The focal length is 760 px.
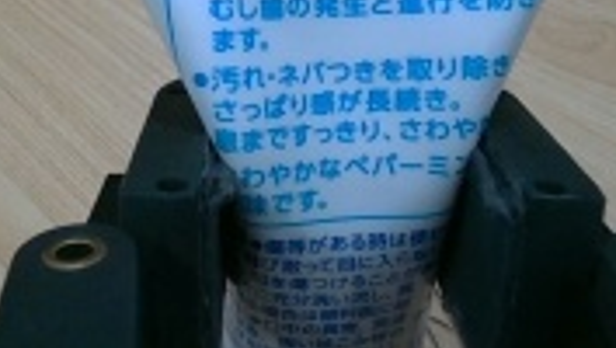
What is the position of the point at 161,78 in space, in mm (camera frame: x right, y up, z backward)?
(-49, 32, -248)

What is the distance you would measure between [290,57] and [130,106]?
17.4cm

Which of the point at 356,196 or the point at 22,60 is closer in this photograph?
the point at 356,196

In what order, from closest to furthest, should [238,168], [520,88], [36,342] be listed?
[36,342] → [238,168] → [520,88]

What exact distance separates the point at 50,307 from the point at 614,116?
0.210 m

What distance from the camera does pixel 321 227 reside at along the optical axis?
0.085 meters

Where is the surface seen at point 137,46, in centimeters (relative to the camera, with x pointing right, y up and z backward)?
(-5.9, 4.4, -25.5)

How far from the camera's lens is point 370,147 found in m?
0.083

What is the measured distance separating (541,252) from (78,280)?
0.044 metres

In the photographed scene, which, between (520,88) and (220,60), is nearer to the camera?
(220,60)

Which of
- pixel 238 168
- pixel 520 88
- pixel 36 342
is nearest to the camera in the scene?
pixel 36 342

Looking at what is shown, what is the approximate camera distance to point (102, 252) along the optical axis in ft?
0.233

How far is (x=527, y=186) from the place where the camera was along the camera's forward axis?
0.077 metres

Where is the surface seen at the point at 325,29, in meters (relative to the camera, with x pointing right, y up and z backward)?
(0.002, 0.015, -0.078)

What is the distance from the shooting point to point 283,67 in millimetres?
79

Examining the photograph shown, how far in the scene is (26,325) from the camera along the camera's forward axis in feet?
0.201

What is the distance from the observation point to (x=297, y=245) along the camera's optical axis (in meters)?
0.086

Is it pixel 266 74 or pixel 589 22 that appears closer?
pixel 266 74

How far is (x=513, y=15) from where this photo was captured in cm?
8.0

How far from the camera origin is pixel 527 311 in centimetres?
8.0

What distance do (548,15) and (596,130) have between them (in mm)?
46

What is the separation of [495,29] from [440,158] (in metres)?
0.015

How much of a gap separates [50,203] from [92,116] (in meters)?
0.032
